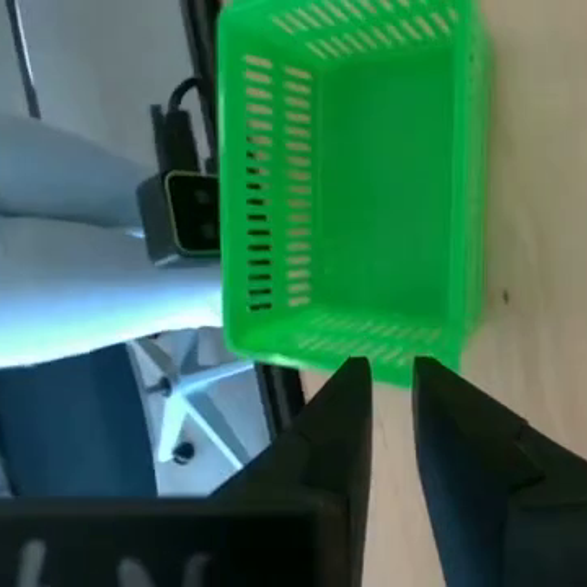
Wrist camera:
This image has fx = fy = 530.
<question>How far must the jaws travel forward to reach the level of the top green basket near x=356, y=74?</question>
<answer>The fingertips would draw even with the top green basket near x=356, y=74 after a forward move of 17.8 cm.</answer>
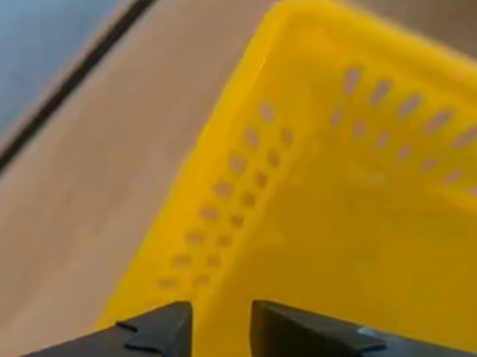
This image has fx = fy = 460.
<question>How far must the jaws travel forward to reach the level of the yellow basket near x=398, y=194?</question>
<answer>The fingertips would draw even with the yellow basket near x=398, y=194 after a forward move of 4.7 cm.</answer>
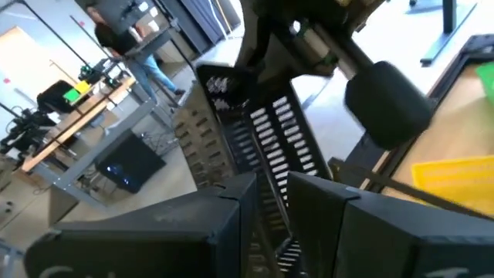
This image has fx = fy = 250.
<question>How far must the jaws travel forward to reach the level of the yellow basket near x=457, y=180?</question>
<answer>The fingertips would draw even with the yellow basket near x=457, y=180 after a forward move of 24.4 cm.</answer>
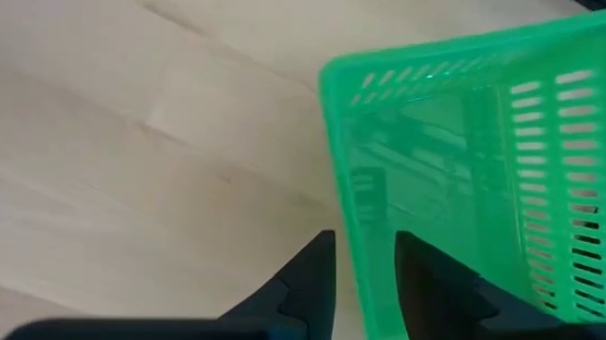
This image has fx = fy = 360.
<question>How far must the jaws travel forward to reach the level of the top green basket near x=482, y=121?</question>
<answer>The fingertips would draw even with the top green basket near x=482, y=121 after a forward move of 8.7 cm.</answer>
